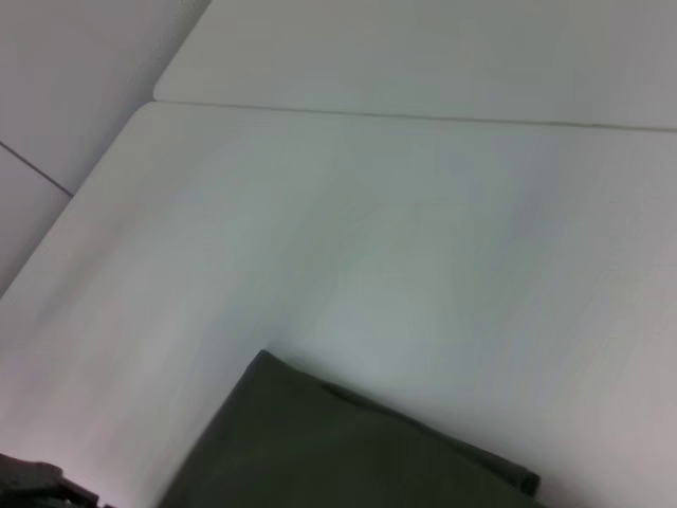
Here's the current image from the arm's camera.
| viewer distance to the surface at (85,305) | 68 cm |
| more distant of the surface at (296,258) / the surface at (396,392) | the surface at (296,258) |
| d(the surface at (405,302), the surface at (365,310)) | 3 cm |
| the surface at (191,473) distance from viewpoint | 45 cm |
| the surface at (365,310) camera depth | 47 cm |
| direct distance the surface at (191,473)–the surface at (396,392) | 16 cm |
